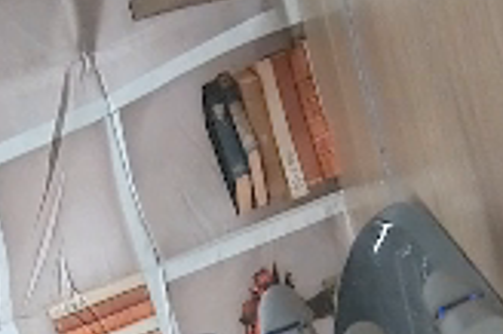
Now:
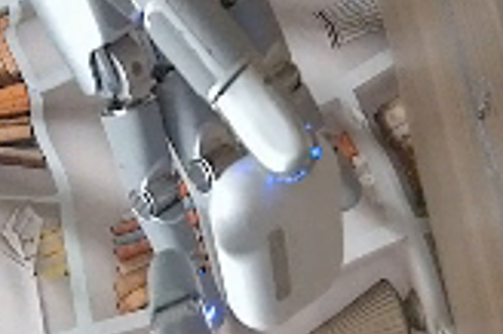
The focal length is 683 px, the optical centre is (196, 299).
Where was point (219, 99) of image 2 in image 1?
out of view
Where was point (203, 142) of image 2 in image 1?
out of view
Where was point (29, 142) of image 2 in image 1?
out of view
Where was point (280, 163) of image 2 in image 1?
out of view
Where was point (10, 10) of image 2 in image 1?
out of view
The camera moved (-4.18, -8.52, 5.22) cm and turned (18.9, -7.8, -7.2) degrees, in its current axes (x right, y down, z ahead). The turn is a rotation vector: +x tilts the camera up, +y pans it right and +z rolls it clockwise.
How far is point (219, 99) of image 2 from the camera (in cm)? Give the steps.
Match in image 1: out of view, so can't triangulate
Depth by eye ≈ 18.9 cm
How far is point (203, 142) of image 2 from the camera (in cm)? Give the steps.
Match in image 1: out of view, so can't triangulate
Depth by eye ≈ 26.2 cm
